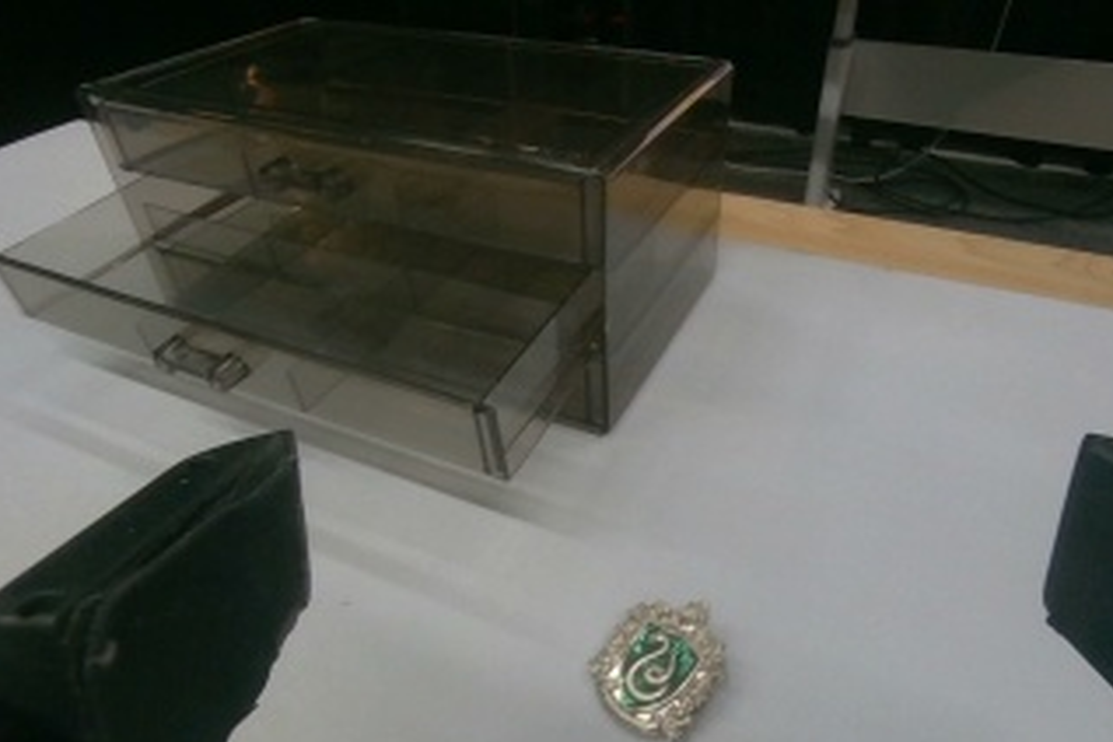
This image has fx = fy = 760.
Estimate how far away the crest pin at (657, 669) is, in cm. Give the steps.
Physical span ~ 4.0 cm
Endpoints: (621, 724), (703, 602)
Apparent span = sqrt((703 - 621)**2 + (724 - 602)**2) = 147 px
Depth = focal length * physical span / apparent span = 760 * 4.0 / 147 = 20.7 cm
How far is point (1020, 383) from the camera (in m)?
0.31
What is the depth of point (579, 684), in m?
0.22
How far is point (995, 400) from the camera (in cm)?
30.4
